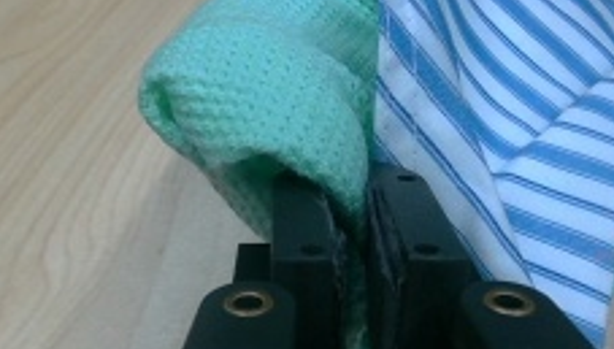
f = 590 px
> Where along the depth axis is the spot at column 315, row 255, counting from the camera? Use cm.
~8.1 cm.
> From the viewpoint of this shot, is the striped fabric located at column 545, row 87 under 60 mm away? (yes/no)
No.
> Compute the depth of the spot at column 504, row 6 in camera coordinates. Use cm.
~13.6 cm.
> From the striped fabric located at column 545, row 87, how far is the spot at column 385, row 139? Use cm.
~4.1 cm.
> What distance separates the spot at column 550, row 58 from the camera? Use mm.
~131 mm.
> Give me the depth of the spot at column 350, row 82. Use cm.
~11.4 cm.
